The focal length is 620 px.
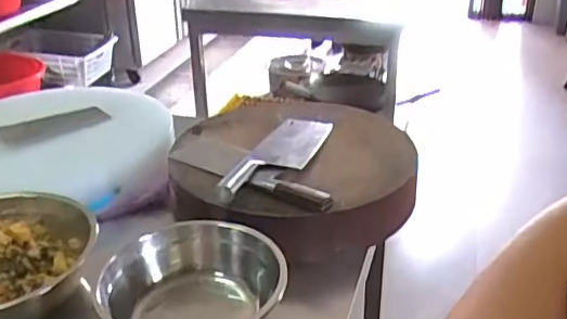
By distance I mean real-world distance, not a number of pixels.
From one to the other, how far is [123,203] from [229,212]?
218mm

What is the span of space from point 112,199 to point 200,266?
0.241 m

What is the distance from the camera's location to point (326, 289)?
0.911 m

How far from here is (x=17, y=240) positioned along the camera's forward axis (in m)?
0.821

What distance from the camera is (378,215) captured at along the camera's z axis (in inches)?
35.29

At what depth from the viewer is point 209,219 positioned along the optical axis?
33.88 inches

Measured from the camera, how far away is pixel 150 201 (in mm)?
1001

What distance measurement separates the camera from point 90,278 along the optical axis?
0.939 m

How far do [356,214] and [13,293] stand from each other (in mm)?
463

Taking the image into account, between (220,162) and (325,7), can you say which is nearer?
(220,162)

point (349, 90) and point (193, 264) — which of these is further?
point (349, 90)

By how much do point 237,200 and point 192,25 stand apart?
176.7cm

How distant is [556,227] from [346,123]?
0.707 metres

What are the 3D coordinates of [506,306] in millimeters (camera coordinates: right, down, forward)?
(130, 86, 366)

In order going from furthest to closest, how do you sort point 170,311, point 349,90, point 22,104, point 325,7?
point 349,90 → point 325,7 → point 22,104 → point 170,311

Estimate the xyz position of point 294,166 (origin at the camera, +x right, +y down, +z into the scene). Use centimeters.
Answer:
(1.7, 1.1, 95.4)

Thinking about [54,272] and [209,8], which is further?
[209,8]

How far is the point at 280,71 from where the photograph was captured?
2954 millimetres

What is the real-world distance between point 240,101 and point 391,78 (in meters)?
0.650

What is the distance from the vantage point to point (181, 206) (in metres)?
0.858

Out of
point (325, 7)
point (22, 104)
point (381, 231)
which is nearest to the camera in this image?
point (381, 231)

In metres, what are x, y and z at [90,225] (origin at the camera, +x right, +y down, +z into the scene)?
(-0.278, 0.094, 0.889)

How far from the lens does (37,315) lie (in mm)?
794
